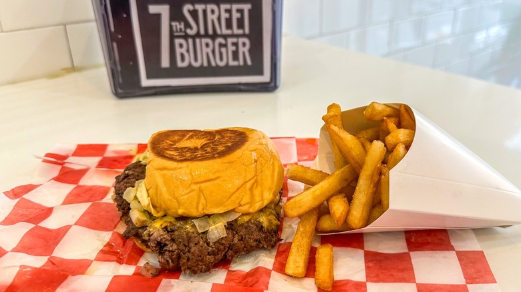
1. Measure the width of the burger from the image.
Just about 11 centimetres.
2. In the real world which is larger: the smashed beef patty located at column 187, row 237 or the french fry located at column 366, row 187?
It's the smashed beef patty.
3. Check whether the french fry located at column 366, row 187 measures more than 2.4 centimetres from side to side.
Nope
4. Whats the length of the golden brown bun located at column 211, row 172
9 centimetres.
